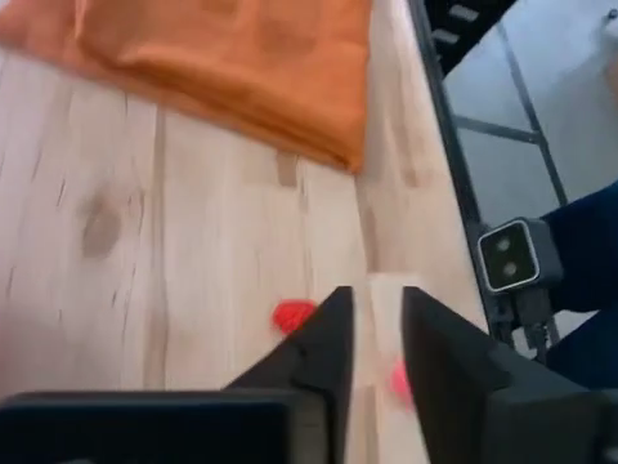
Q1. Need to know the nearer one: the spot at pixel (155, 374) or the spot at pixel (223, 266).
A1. The spot at pixel (155, 374)

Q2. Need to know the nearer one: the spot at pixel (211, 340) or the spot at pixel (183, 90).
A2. The spot at pixel (211, 340)

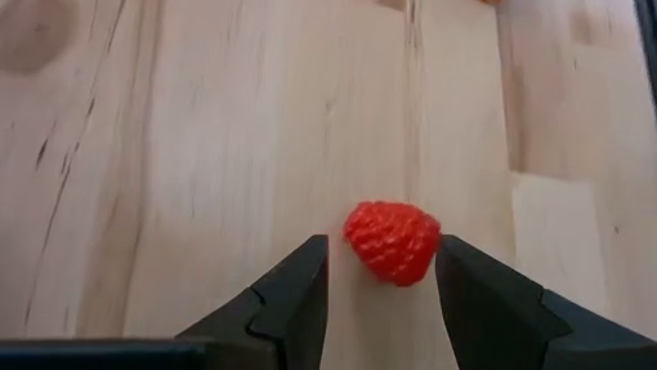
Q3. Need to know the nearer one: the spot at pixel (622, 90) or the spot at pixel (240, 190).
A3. The spot at pixel (240, 190)

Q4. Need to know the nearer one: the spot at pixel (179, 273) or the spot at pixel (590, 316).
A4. The spot at pixel (590, 316)

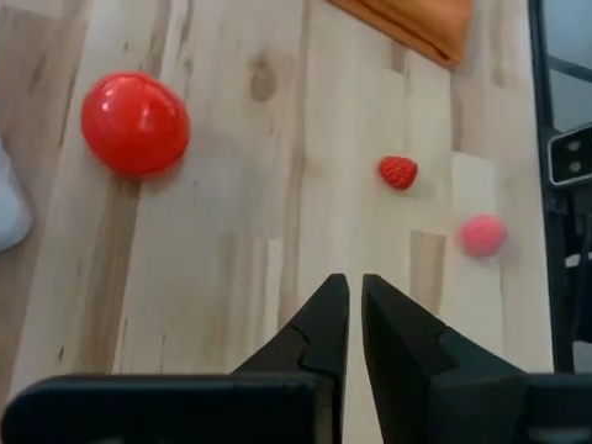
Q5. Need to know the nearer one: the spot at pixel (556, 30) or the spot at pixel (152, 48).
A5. The spot at pixel (152, 48)

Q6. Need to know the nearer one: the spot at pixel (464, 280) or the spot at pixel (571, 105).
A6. The spot at pixel (464, 280)

